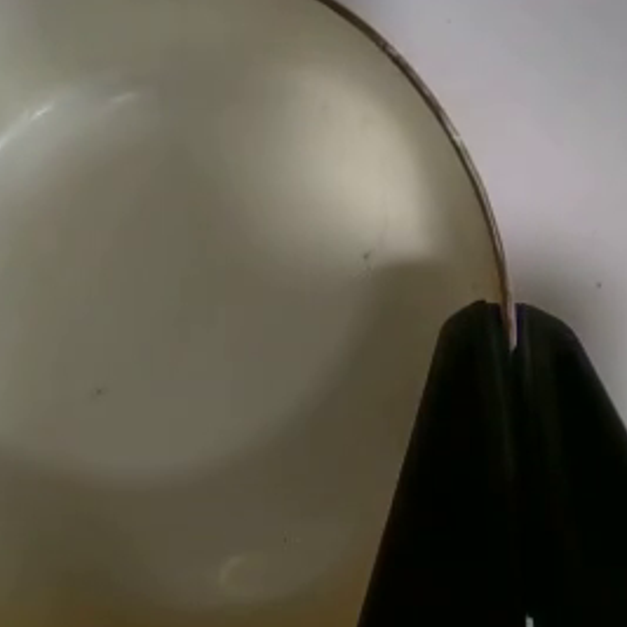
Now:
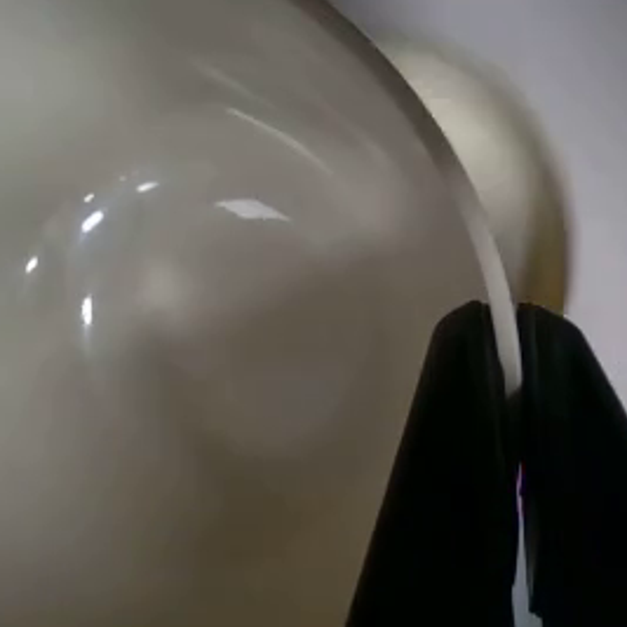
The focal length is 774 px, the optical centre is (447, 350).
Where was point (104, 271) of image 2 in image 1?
out of view
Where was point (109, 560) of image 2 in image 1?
out of view
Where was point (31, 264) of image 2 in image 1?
out of view
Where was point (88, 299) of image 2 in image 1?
out of view
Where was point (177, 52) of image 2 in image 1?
out of view
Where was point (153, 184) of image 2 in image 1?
out of view
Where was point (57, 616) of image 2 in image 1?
out of view
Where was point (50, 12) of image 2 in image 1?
out of view
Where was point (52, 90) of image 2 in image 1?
out of view
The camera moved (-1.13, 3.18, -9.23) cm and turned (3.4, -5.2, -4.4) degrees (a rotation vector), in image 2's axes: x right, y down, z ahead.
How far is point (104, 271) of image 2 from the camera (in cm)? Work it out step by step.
In image 1: out of view, so can't triangulate
Depth by eye ≈ 19.1 cm
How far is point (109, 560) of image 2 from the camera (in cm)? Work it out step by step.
In image 1: out of view, so can't triangulate
Depth by eye ≈ 18.4 cm
